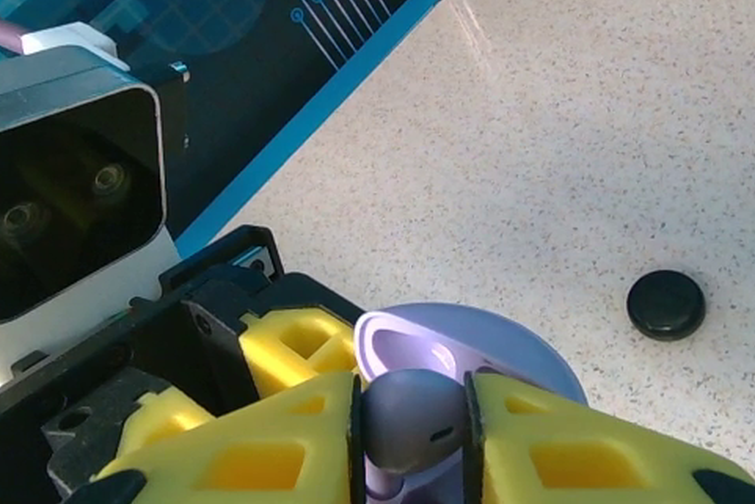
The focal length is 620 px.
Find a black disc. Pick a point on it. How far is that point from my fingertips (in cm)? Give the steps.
Where the fingertips would meet: pixel (414, 405), depth: about 9.3 cm
Black disc: pixel (666, 305), depth: about 39.9 cm
Forward = object depth - fingertip depth = 39.9 - 9.3 = 30.6 cm
Right of the fingertips: about 16.9 cm
Down from the fingertips: about 4.9 cm
Total distance = sqrt(forward^2 + right^2 + down^2) = sqrt(30.6^2 + 16.9^2 + 4.9^2) = 35.3 cm
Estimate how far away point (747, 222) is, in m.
0.43
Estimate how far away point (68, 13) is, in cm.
62.3
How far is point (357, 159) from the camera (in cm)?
68.0
